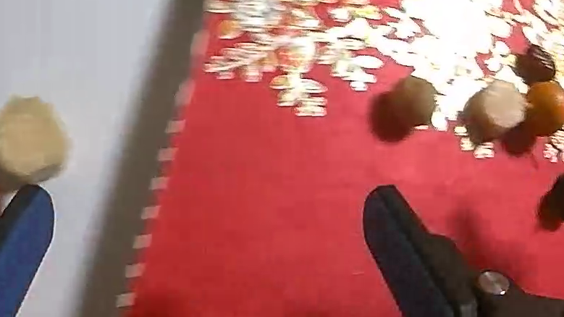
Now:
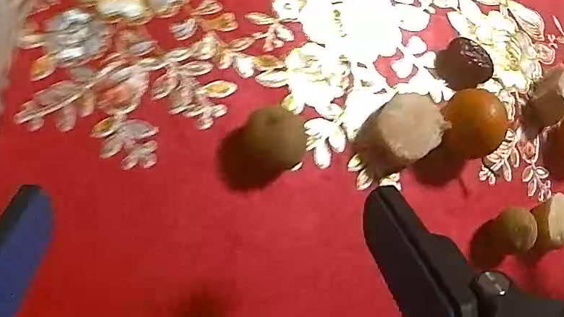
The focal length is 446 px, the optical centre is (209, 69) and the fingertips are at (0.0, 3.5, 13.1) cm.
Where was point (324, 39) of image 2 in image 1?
[439, 34]
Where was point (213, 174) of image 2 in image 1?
[366, 126]
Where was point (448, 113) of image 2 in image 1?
[529, 97]
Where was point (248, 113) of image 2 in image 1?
[390, 83]
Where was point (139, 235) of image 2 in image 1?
[311, 169]
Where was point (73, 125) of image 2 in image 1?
[258, 78]
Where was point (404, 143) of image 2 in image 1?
[499, 116]
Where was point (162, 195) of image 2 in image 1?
[328, 139]
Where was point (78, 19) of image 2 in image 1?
out of view
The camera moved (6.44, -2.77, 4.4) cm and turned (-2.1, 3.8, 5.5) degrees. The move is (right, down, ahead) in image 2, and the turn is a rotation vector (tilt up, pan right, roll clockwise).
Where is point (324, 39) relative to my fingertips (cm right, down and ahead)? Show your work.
Match in image 1: (439, 34)
Lens distortion: too large to triangulate
Estimated depth ≈ 20.3 cm
Right of the camera ≈ 5.4 cm
Down from the camera ≈ -1.4 cm
From the fingertips = (right, down, depth) − fingertips = (5.4, -1.4, 20.3) − (0.0, 3.5, 13.1) = (5.4, -4.9, 7.2) cm
Would closing now pinch that exact spot? no
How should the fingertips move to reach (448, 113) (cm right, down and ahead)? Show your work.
Match in image 1: (529, 97)
Lens distortion: too large to triangulate
Estimated depth ≈ 17.7 cm
Right of the camera ≈ 10.6 cm
Down from the camera ≈ 2.0 cm
From the fingertips = (right, down, depth) − fingertips = (10.6, 2.0, 17.7) − (0.0, 3.5, 13.1) = (10.6, -1.5, 4.6) cm
Would closing now pinch that exact spot? no
